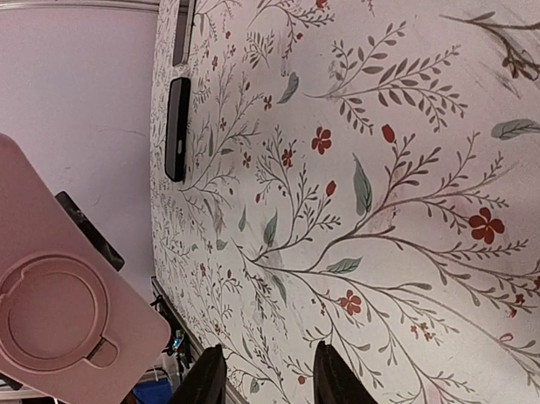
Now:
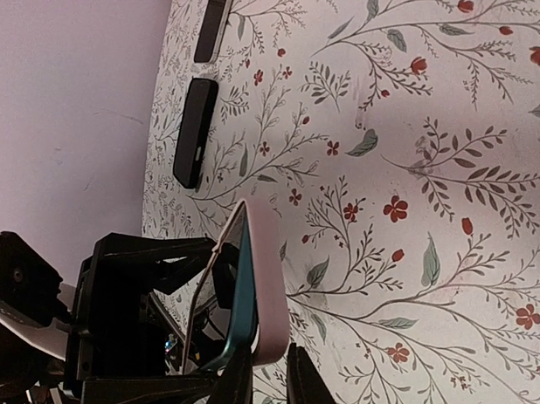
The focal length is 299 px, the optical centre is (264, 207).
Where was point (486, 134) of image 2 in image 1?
[387, 33]
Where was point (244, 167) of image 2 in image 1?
[211, 147]
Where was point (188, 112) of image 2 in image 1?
[170, 111]
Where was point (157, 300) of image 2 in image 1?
[168, 301]
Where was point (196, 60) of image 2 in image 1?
[174, 64]
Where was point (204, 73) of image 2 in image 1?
[181, 74]
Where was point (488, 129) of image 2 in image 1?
[388, 27]
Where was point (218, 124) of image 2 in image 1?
[193, 115]
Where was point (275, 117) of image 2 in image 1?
[228, 92]
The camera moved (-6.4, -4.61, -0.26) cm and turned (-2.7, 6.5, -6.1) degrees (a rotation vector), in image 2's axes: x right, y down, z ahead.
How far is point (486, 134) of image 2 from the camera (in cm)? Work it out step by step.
Same point in image 1: (387, 33)
Lens distortion: too large to triangulate
Estimated depth ≈ 12.7 cm
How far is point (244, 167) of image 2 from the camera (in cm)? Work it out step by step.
Same point in image 1: (211, 147)
Lens distortion: small
Without the rotation = (211, 147) rotated by (2.7, -6.5, 6.1) degrees = (182, 123)
Shift in x = 182 - 244 = -62 px
Pixels from centre = 182 - 264 = -82 px
Depth = (focal length × move right - pixels from centre × move ahead) / shift = (299 × (-6.4) - (-82) × (-0.26)) / (-62) = (-1913.6 - 21.32) / (-62) = -1934.92 / (-62) = 31.2 cm
